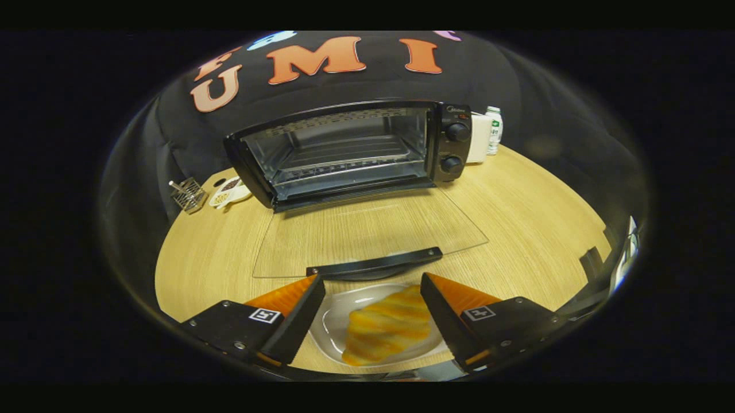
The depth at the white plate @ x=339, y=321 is 6.6 inches.
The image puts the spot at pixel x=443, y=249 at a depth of 9.3 inches.
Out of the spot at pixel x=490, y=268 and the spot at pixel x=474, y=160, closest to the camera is the spot at pixel x=490, y=268.
